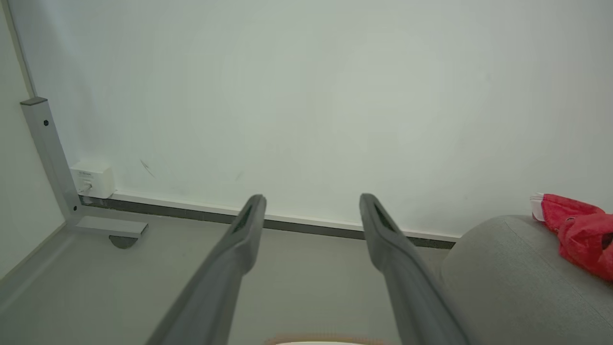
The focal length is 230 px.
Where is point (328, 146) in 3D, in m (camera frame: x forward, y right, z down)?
(0.652, 0.061, -0.104)

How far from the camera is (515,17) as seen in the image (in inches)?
19.92

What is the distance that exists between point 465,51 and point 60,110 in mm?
1023

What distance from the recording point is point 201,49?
51.5cm

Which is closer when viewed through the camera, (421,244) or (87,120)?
(87,120)

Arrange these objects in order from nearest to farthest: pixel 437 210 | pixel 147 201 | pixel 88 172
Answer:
pixel 88 172
pixel 147 201
pixel 437 210

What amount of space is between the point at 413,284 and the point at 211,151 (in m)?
0.66

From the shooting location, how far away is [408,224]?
82.1cm

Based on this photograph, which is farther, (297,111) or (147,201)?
(147,201)

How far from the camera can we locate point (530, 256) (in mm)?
439

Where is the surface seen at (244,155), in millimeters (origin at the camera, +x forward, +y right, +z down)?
(652, -176, -78)

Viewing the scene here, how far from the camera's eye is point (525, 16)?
1.657 ft

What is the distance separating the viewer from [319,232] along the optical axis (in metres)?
0.81

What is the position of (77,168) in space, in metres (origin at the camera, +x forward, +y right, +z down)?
(0.603, -0.624, -0.040)

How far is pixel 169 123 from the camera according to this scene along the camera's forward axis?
596 millimetres

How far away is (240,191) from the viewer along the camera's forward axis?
0.71m

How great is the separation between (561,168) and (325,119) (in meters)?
0.81

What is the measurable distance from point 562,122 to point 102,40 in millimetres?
1237

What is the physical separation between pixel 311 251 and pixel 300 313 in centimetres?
20.8

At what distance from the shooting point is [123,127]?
23.35 inches

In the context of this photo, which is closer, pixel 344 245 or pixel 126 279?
pixel 126 279

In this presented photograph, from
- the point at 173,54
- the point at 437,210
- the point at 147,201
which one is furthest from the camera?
the point at 437,210

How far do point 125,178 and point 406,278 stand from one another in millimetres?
825
